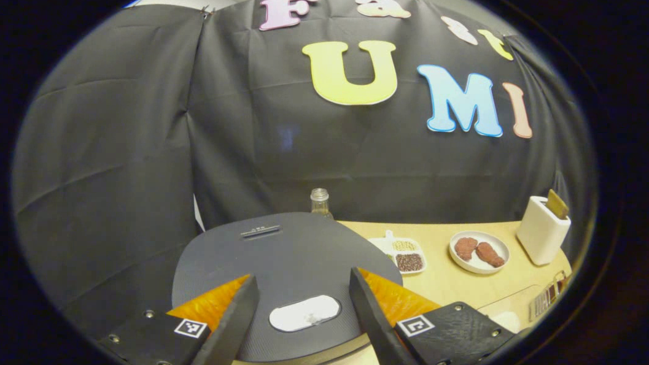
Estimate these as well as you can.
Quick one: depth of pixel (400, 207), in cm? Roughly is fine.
Around 72 cm
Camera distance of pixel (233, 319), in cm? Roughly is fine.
Around 7 cm
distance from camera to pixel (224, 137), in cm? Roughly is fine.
Around 68 cm
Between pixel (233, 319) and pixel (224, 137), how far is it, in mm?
Around 755 mm
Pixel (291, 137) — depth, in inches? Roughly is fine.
Around 27 in
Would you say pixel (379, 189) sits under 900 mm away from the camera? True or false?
True
